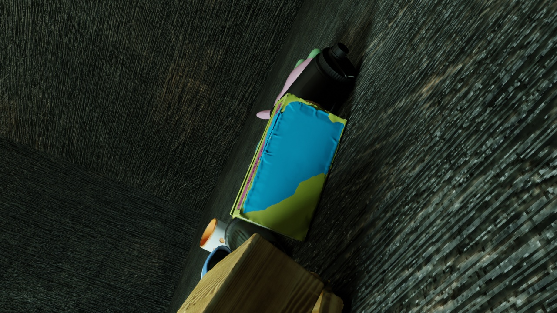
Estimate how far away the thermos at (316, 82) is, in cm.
77.1
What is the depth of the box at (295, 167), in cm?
66.8
